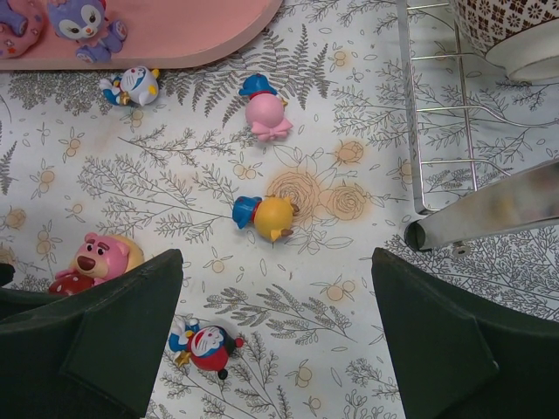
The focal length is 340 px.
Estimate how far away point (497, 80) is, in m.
0.258
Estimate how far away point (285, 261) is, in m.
0.255
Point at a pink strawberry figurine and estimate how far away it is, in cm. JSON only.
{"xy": [266, 120], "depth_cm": 25.4}
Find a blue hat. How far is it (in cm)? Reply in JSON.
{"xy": [257, 83], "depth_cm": 26.1}
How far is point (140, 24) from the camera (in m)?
0.275
